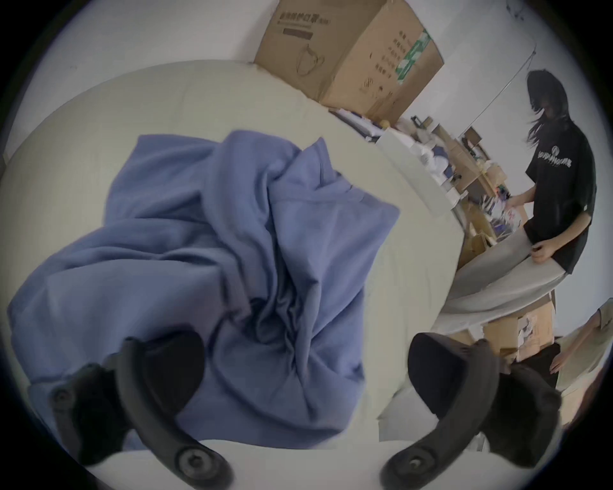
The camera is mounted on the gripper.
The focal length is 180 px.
camera-to-point at x=168, y=166 distance: 12cm
lens-to-point at x=250, y=211 distance: 13cm
measured depth of the point at x=269, y=93: 35cm
